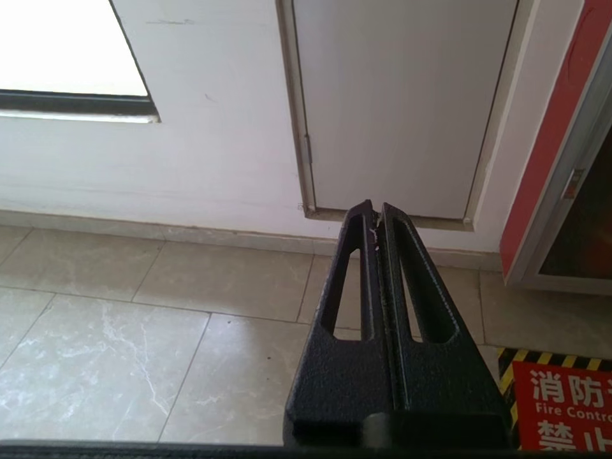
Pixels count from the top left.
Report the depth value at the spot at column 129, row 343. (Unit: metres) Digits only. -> 1.3
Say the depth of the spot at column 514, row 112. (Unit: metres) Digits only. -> 1.0
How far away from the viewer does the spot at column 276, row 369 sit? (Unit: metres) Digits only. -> 1.2
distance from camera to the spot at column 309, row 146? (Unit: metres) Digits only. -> 1.2
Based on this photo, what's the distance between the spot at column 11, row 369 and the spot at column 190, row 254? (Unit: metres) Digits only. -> 0.6
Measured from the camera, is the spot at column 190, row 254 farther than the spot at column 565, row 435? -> Yep.
